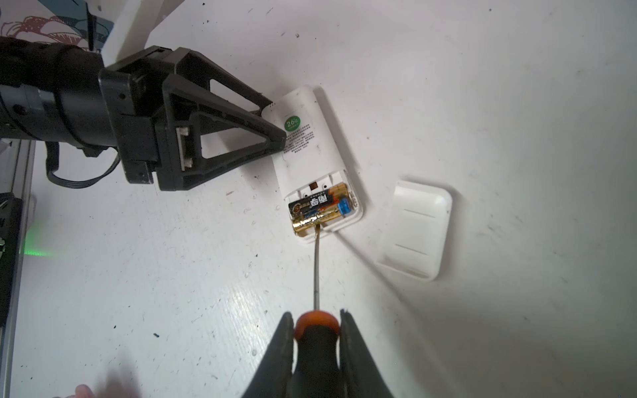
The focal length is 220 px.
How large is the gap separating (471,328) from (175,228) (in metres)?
0.246

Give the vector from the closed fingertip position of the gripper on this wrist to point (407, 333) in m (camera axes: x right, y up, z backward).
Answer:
(0.053, -0.024, -0.034)

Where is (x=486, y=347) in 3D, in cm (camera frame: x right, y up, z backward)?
(8.7, -7.4, -11.6)

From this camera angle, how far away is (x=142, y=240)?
229 mm

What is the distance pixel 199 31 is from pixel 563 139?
18.06 inches

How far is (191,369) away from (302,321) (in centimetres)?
13.8

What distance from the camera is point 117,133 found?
0.127 m

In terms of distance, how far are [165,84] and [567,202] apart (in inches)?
9.07

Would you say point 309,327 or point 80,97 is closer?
point 309,327

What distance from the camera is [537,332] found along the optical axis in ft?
0.366

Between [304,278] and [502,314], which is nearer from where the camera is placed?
[502,314]

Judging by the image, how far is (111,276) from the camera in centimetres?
22.5

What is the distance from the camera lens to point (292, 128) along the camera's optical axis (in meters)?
0.189

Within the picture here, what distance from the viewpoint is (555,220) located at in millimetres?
124

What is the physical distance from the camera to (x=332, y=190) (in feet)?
0.515

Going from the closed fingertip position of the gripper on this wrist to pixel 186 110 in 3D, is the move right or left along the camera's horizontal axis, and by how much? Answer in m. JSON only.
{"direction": "left", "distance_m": 0.077}

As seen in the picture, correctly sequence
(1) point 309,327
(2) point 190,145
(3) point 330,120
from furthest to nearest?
(3) point 330,120 → (2) point 190,145 → (1) point 309,327

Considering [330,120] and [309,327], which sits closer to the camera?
[309,327]

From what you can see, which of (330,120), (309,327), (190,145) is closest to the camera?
(309,327)

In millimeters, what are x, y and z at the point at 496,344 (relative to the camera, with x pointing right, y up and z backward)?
(92, -72, -115)

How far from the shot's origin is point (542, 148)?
0.139 meters

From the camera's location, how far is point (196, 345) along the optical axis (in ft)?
0.553

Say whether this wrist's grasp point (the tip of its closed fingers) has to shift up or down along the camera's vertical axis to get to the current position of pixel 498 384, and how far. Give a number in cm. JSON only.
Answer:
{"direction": "down", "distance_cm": 3.7}

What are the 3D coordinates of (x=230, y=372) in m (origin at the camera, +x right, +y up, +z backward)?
(-0.060, -0.114, -0.154)

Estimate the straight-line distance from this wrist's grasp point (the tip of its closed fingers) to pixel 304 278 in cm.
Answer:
6.6

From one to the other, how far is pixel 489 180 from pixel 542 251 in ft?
0.147
